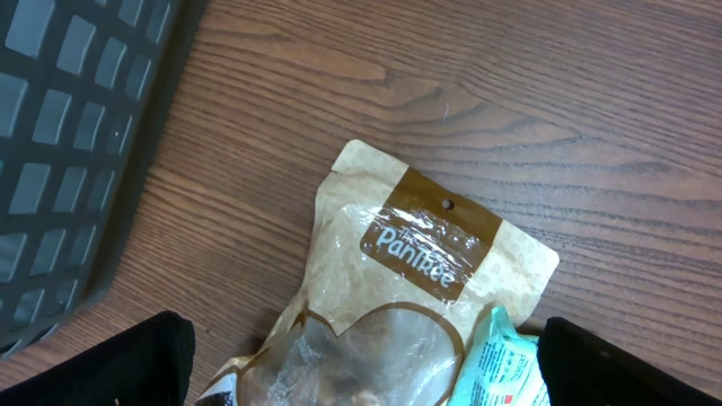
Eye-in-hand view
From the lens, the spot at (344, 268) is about 9 in away.
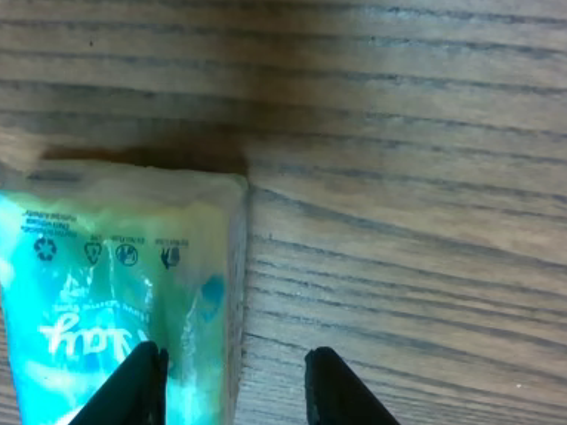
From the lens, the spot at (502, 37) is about 4 in away.
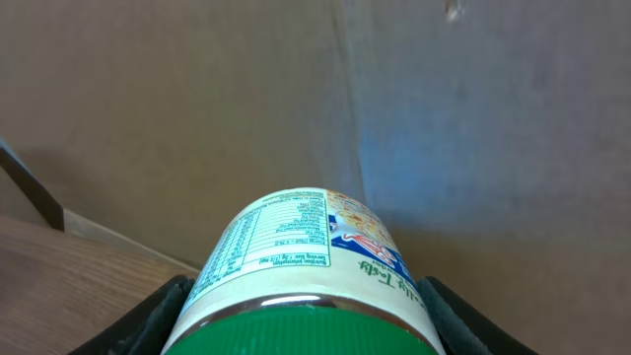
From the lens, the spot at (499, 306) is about 7 in away.
